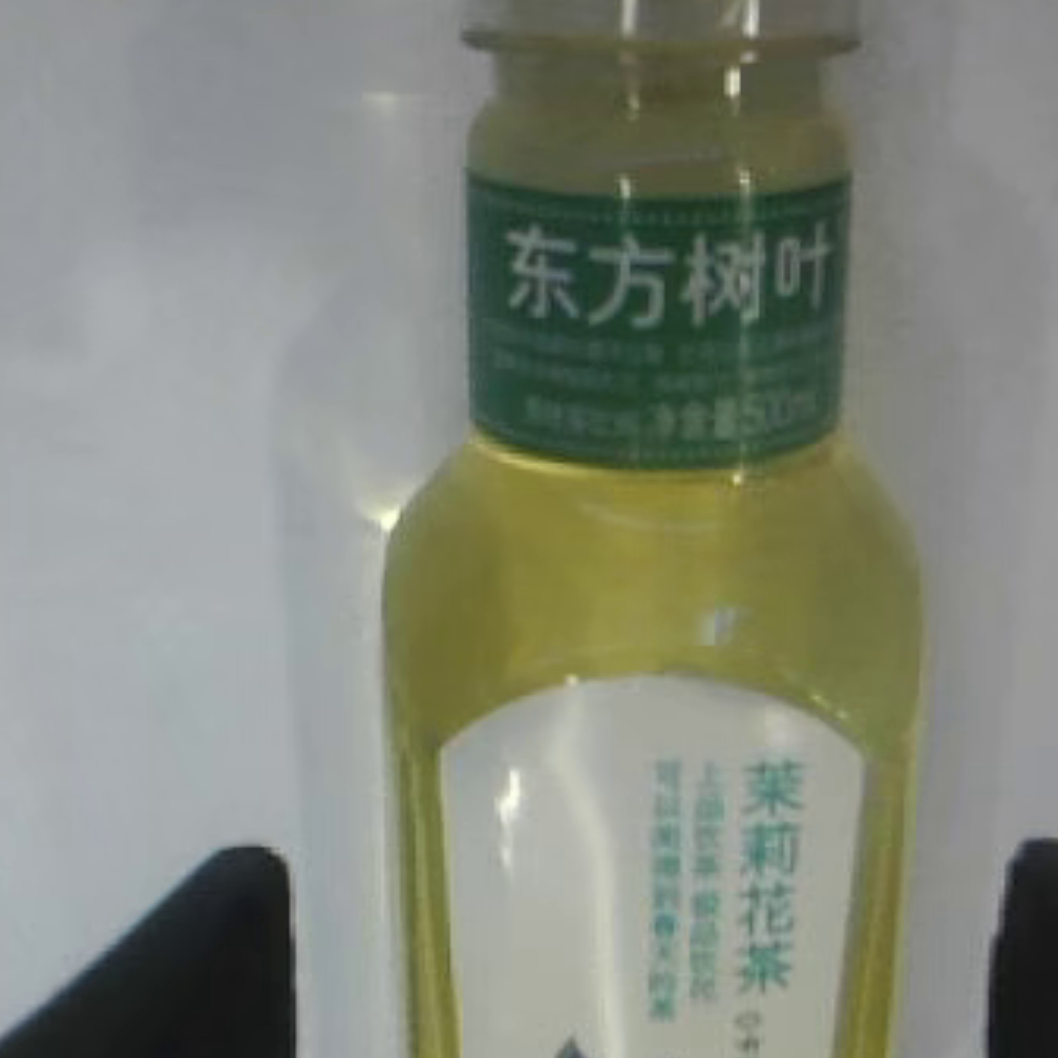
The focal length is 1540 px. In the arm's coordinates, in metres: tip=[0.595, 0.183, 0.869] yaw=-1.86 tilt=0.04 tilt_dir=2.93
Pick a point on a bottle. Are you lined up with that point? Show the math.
Bottle: pixel (653, 602)
Going straight down, the gripper lands at: (641, 710)
Error right in the picture ≈ 0.000 m
Error up in the picture ≈ 0.009 m
Picture right, in the arm's axes = (cos(yaw), sin(yaw)) = (cos(-1.86), sin(-1.86)) = (-0.285, -0.958)
Picture up, in the arm's axes = (-sin(yaw), cos(yaw)) = (0.958, -0.285)
Move = error right × picture right + error up × picture up = 0.000 × (-0.285, -0.958) + 0.009 × (0.958, -0.285) = (0.009, -0.003) m
New position = tip + move = (0.595, 0.183) + (0.009, -0.003) = (0.604, 0.180) m
Distance to move = √(0.009² + (-0.003)²) = 0.009 m
Lined up (within 0.02 m)? 0.009 < 0.02, so yes
